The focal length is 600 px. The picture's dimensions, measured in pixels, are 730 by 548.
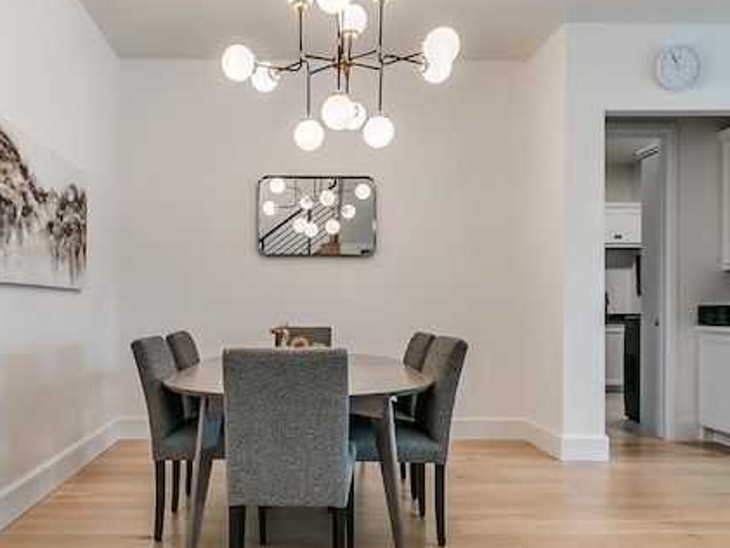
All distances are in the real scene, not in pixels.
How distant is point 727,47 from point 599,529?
337cm

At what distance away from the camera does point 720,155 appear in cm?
492

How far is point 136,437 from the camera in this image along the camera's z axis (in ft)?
14.3

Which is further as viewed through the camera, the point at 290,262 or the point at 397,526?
the point at 290,262

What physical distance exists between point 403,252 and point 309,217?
0.76 m

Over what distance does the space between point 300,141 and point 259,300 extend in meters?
1.90

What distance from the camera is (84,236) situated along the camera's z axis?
3650 mm

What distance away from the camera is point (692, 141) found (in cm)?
493

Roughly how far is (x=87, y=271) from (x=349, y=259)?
187 cm

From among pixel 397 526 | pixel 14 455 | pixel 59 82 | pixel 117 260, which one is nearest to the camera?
pixel 397 526

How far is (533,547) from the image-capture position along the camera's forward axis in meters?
2.52

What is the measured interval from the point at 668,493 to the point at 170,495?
2.68 meters

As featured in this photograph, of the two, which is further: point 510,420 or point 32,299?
point 510,420

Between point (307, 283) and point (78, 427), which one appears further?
point (307, 283)

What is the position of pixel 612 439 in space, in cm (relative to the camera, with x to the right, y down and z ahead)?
(190, 129, 479)

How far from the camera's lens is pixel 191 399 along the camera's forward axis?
115 inches

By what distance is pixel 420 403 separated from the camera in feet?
9.00

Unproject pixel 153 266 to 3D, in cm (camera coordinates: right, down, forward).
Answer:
(-162, -6, 449)

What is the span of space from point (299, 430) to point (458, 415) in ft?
9.79

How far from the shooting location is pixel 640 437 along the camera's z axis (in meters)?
4.85

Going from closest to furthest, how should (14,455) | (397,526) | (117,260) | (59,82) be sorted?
(397,526) < (14,455) < (59,82) < (117,260)

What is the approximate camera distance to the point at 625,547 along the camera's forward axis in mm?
2560

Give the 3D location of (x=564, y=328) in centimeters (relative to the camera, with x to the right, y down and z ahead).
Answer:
(131, 37, 411)
